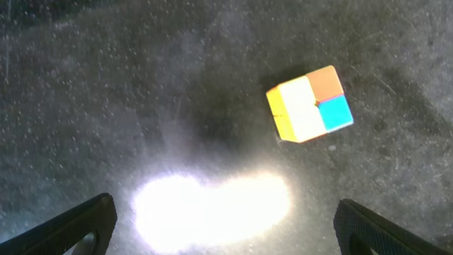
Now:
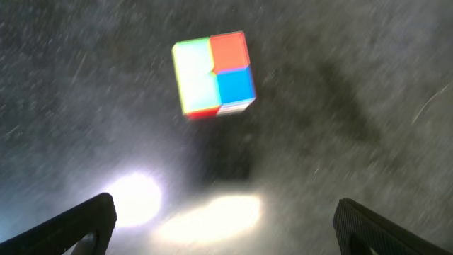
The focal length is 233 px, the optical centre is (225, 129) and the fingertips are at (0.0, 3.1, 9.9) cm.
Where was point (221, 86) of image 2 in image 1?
[324, 114]
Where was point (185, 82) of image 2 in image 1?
[294, 117]
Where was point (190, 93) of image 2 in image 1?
[299, 126]
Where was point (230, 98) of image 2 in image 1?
[333, 124]
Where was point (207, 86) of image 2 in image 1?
[313, 117]
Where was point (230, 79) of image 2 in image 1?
[330, 107]
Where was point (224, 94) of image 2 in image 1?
[328, 122]
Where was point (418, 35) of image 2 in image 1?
out of view
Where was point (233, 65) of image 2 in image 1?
[332, 95]
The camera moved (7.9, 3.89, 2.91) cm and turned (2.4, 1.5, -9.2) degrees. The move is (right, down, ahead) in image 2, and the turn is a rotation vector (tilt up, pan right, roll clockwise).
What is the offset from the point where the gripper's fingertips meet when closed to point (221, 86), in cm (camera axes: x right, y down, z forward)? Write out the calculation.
In image 1: (324, 114)
Lens distortion: small
Corrected for the turn = (324, 114) rotated by (-2.4, -1.5, 9.2) degrees = (317, 139)
Parallax in x = 317 - 221 = 96 px
Pixels from centre = 317 - 225 = 92 px
Depth = (focal length × move right - pixels from centre × move ahead) / parallax = (233 × 7.9 - 92 × 2.91) / 96 = (1840.7 - 267.72) / 96 = 1572.98 / 96 = 16.4 cm
Right of the camera = (x - centre x) × depth / focal length = (221 - 225) × 16.4 / 233 = -0.3 cm
Down from the camera = (y - centre y) × depth / focal length = (86 - 129) × 16.4 / 233 = -3.0 cm
Offset = (right, down, depth) - fingertips = (-0.3, -3.0, 16.4) - (0.0, 3.1, 9.9) = (-0.3, -6.1, 6.5) cm
Between the fingers? no
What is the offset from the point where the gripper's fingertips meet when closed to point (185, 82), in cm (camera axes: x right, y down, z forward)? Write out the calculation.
In image 1: (294, 117)
Lens distortion: small
Corrected for the turn = (294, 117) rotated by (-2.4, -1.5, 9.2) degrees = (288, 137)
Parallax in x = 288 - 185 = 103 px
Pixels from centre = 288 - 225 = 63 px
Depth = (focal length × move right - pixels from centre × move ahead) / parallax = (233 × 7.9 - 63 × 2.91) / 103 = (1840.7 - 183.33) / 103 = 1657.37 / 103 = 16.1 cm
Right of the camera = (x - centre x) × depth / focal length = (185 - 225) × 16.1 / 233 = -2.8 cm
Down from the camera = (y - centre y) × depth / focal length = (82 - 129) × 16.1 / 233 = -3.2 cm
Offset = (right, down, depth) - fingertips = (-2.8, -3.2, 16.1) - (0.0, 3.1, 9.9) = (-2.8, -6.3, 6.2) cm
Between the fingers? no
